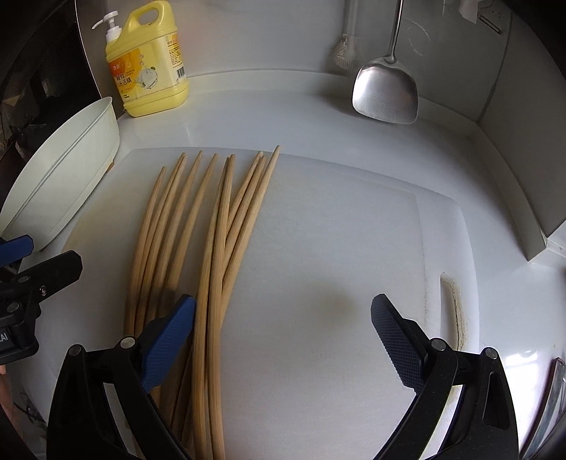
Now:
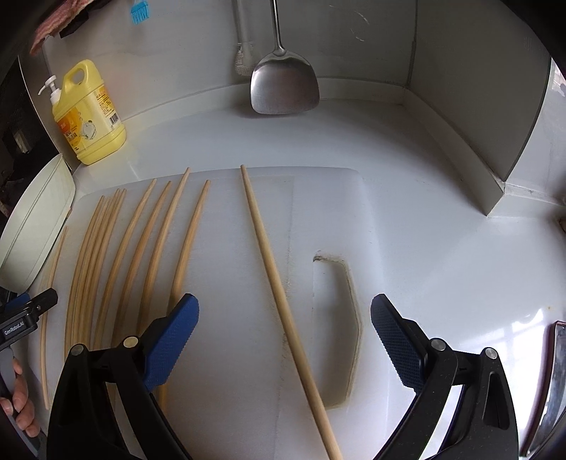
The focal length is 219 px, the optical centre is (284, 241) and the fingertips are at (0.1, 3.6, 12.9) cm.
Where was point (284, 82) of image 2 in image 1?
[388, 90]
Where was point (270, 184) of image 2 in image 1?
[399, 198]
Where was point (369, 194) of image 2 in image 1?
[465, 226]
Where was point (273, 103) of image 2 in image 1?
[373, 107]
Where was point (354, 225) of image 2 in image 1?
[461, 253]
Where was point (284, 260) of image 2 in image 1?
[422, 277]
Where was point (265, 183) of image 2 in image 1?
[393, 194]
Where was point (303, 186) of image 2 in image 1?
[424, 206]
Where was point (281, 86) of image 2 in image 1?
[385, 93]
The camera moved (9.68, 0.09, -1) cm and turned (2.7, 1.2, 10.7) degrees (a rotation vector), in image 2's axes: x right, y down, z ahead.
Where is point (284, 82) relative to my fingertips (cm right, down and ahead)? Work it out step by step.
In image 1: (388, 90)
Lens distortion: too large to triangulate
Depth ≈ 23.5 cm
Right of the camera ≈ 0.0 cm
Down from the camera ≈ -21.2 cm
Offset = (right, down, depth) − fingertips = (0.0, -21.2, 23.5) − (0.1, 3.6, 12.9) = (-0.1, -24.8, 10.6) cm
If I closed now, would that point be between the fingertips? no
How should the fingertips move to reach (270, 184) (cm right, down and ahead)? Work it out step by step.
In image 1: (399, 198)
Lens distortion: too large to triangulate
Depth ≈ 18.0 cm
Right of the camera = (x − centre x) × depth ÷ focal length = (270 − 284) × 18.0 ÷ 219 = -1.2 cm
Down from the camera = (y − centre y) × depth ÷ focal length = (184 − 241) × 18.0 ÷ 219 = -4.7 cm
Offset = (right, down, depth) − fingertips = (-1.2, -4.7, 18.0) − (0.1, 3.6, 12.9) = (-1.3, -8.3, 5.1) cm
If I closed now, would that point be between the fingertips? no
